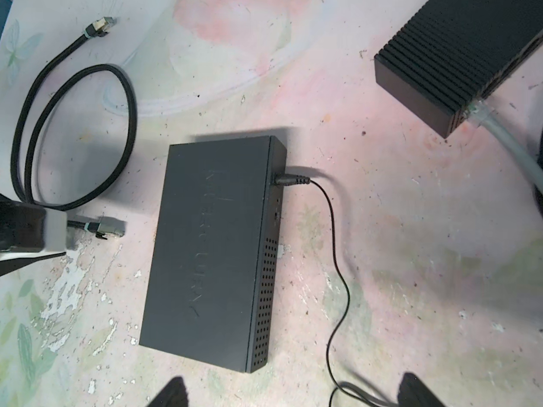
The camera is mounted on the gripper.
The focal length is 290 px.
The black rectangular switch box @ (208, 307): how far in front of the fingers, along the direction the hand points in centimetres?
Around 11 cm.
How far to the side of the end effector does the black rectangular switch box @ (208, 307) lie in centimetres?
Left by 6 cm.
